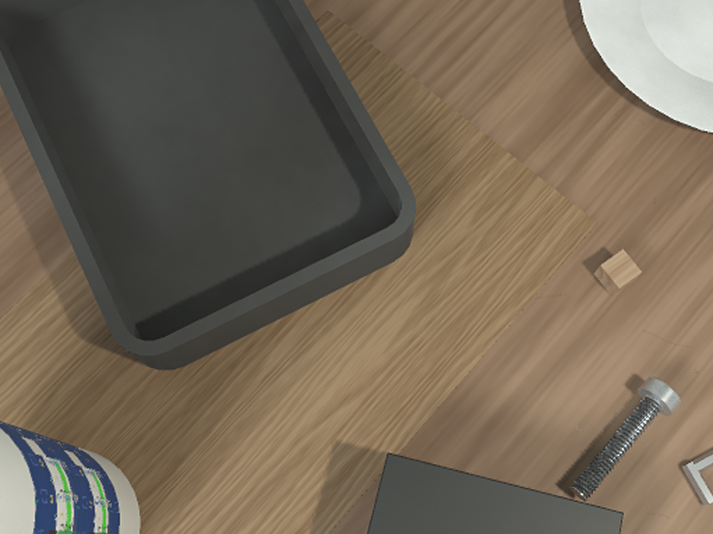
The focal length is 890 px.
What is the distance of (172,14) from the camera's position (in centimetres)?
58.7

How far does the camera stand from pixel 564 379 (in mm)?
513

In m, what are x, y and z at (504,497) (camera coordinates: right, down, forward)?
(0.075, 0.116, 0.448)

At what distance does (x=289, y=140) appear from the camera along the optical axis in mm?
558

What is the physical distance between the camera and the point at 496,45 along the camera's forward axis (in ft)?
1.904

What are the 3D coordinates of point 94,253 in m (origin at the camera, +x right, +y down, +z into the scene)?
(-0.146, -0.008, 0.507)

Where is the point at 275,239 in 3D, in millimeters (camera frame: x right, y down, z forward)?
(-48, -17, 538)

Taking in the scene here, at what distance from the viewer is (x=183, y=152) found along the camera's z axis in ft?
1.828

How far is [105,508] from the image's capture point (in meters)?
0.435

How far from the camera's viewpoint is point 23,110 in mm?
525

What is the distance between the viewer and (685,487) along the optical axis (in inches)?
19.40

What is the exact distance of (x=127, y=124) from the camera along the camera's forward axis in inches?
22.19
